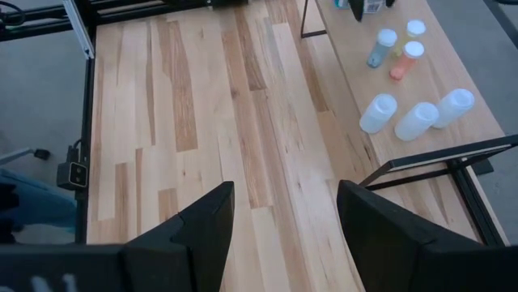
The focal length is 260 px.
**If the yellow-green bottle at 416,27 were slid left in the camera's view with the gripper held still, would the two get closer?**
yes

**Suppose the small blue bottle at 387,36 gets nudged to the left in the picture; would it end up more centred?**
yes

